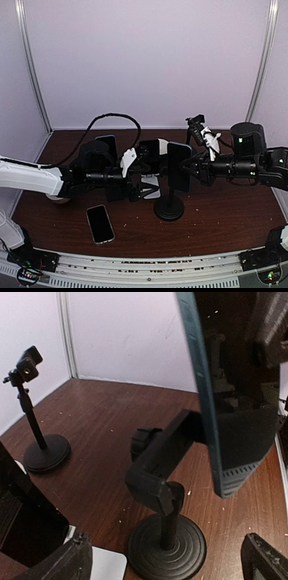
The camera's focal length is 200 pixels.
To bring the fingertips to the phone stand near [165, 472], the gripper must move 0.0 in to the left, 0.8 in up and 1.6 in forward.
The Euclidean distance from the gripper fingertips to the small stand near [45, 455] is 14.5 in.
